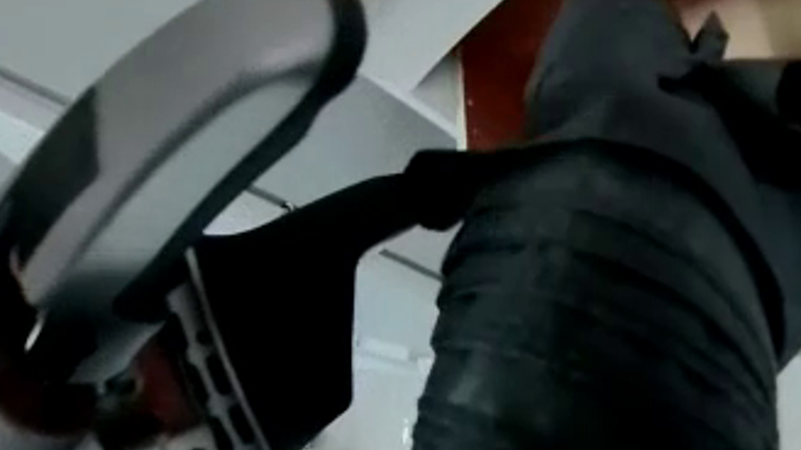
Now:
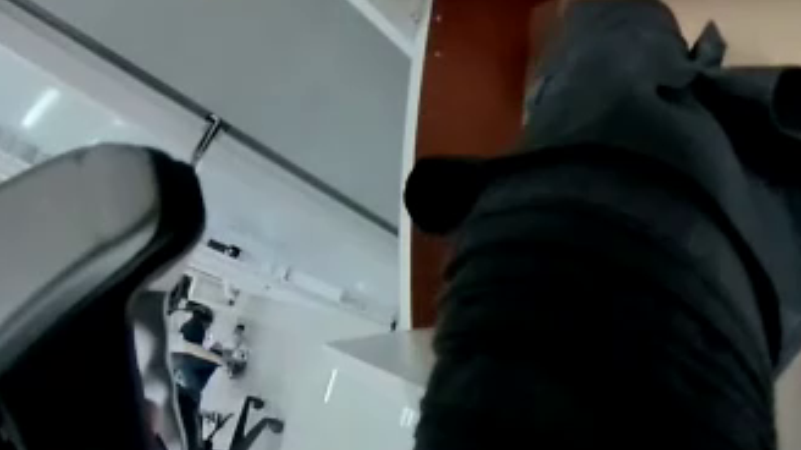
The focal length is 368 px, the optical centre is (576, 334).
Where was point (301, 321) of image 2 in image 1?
[371, 387]
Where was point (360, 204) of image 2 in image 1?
[421, 265]
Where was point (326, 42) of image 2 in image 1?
[371, 133]
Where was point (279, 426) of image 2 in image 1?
out of view
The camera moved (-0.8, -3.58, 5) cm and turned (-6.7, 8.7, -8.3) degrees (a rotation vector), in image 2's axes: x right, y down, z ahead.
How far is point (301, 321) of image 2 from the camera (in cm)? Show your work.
Same point in image 1: (371, 387)
Lens distortion: too large to triangulate
Depth by eye ≈ 149.4 cm
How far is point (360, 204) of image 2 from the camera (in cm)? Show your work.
Same point in image 1: (421, 265)
Lens distortion: too large to triangulate
Depth by eye ≈ 47.3 cm
